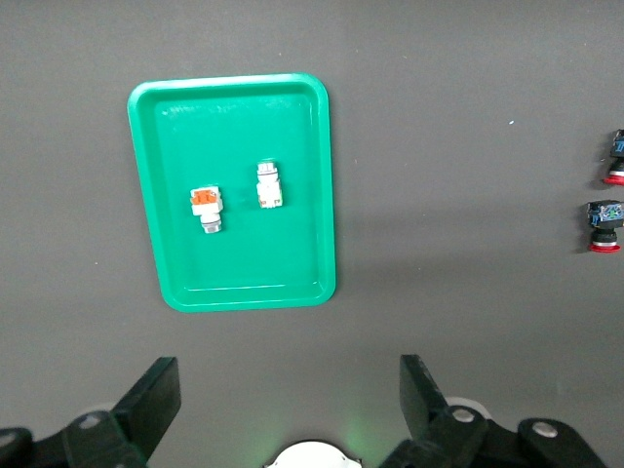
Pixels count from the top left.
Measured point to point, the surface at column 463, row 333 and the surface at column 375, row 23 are 494 mm apart.
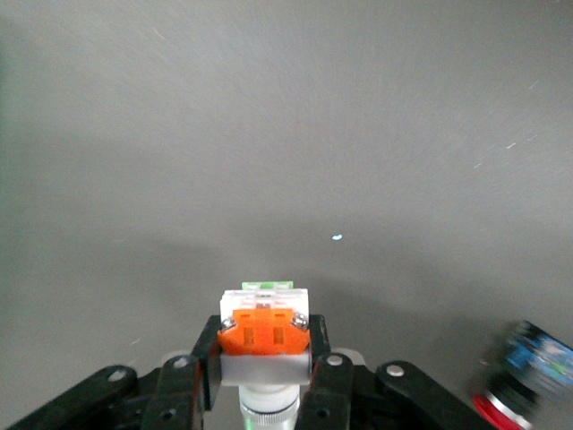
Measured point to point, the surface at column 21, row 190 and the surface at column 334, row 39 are 237 mm apart.
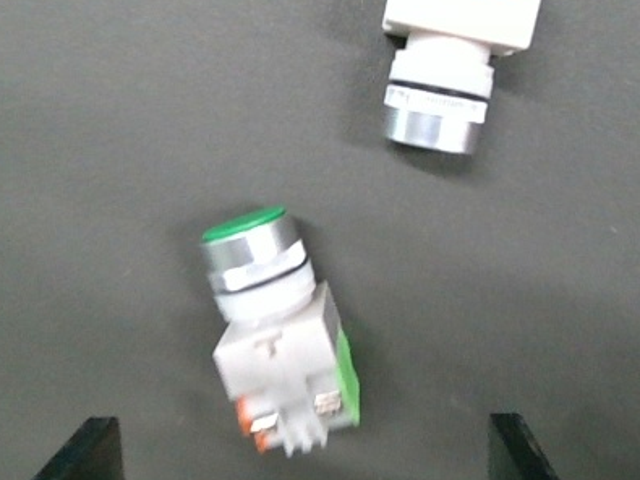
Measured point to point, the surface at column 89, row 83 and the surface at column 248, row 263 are 75 mm apart.
